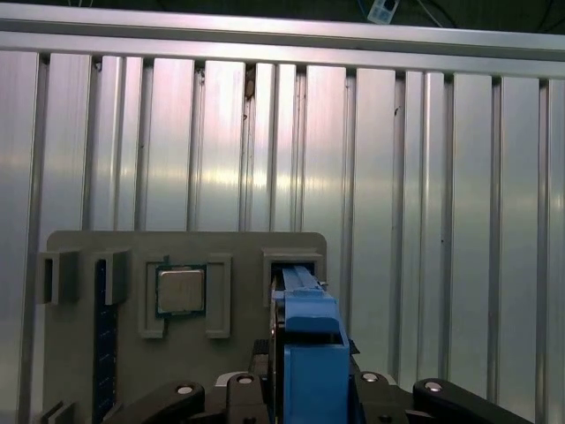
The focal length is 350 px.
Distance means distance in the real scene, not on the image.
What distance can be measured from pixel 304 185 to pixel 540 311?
21.7cm

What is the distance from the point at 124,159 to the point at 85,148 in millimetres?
31

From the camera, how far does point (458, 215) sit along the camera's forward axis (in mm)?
279

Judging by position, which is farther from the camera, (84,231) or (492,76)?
(492,76)

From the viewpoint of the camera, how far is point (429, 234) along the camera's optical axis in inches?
10.94

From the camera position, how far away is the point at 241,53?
27.5 cm

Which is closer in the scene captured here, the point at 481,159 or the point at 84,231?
the point at 84,231

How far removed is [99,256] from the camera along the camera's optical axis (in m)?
0.24

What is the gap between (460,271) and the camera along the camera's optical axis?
10.92 inches

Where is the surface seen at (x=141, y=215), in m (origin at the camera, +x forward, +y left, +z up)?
(0.270, 0.107, 0.000)

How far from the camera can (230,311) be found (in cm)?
25.9

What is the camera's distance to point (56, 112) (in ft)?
0.88

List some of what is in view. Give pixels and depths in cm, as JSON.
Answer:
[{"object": "disk", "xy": [311, 339], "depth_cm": 11.4}, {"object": "ribbed metal bench", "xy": [424, 159], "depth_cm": 28.1}, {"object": "thin blue strip", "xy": [106, 354], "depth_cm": 24.6}, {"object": "square processor chip", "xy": [182, 292], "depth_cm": 25.1}, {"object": "grey holder tray", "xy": [88, 252], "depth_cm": 25.5}]

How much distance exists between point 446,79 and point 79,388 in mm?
371

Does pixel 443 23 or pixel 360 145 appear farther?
pixel 443 23

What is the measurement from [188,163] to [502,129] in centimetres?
25.4

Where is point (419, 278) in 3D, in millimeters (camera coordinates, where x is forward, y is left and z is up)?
(277, -111, -50)

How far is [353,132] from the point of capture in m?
0.28
